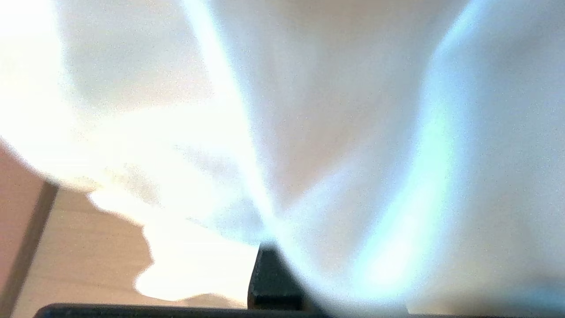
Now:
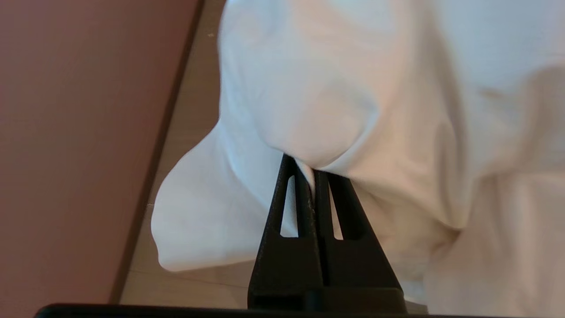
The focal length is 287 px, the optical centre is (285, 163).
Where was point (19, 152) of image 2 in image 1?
out of view
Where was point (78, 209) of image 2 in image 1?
out of view
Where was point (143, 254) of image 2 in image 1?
[45, 253]
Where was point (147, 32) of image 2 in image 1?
out of view
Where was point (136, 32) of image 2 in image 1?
out of view
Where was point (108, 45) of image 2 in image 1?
out of view
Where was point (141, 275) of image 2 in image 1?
[41, 280]
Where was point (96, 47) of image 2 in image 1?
out of view
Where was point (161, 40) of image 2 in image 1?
out of view
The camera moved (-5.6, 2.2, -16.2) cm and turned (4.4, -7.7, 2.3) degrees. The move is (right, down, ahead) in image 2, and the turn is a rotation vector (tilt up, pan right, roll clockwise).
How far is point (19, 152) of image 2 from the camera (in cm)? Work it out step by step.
Same point in image 1: out of view, so can't triangulate
Estimated depth ≈ 75.6 cm
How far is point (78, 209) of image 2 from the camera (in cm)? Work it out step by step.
Same point in image 1: out of view, so can't triangulate
Estimated depth ≈ 90.5 cm
